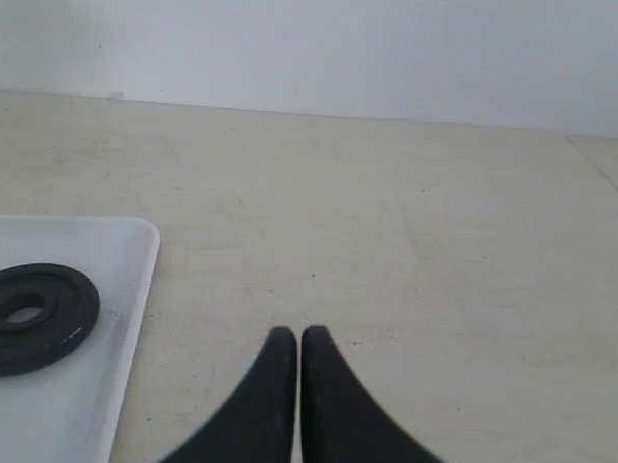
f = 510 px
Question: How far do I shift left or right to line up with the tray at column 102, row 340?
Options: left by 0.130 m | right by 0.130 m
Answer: left by 0.130 m

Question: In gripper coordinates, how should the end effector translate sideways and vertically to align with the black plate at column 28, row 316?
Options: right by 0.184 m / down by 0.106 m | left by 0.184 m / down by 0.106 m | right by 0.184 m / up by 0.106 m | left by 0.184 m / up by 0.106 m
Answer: left by 0.184 m / down by 0.106 m

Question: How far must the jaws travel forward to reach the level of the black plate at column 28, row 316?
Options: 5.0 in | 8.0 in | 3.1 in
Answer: 8.0 in

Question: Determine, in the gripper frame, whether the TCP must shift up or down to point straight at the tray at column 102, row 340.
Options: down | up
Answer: down

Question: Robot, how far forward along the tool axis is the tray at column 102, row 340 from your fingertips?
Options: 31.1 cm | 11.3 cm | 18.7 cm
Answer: 18.7 cm

